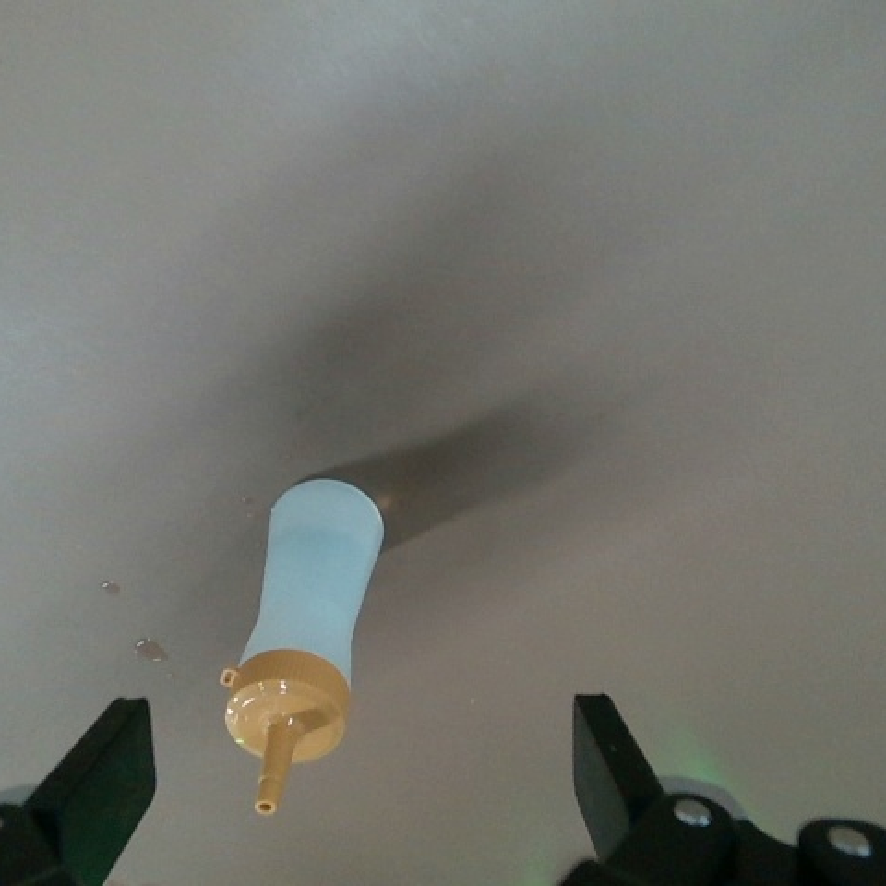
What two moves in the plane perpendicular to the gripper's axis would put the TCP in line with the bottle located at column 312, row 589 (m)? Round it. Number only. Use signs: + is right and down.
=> -0.04, 0.04
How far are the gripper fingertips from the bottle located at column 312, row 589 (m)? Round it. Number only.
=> 0.20
